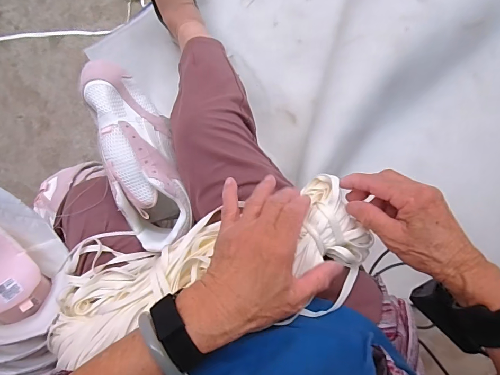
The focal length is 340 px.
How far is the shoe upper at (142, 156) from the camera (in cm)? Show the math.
Endpoints: (104, 62), (161, 251)
Physical size ≈ 25.6 cm
Size in the image = √((161 − 104)² + (251 − 62)²) = 197 px
Depth = focal length × physical size / size in the image = 340 × 25.6 / 197 = 44.2 cm
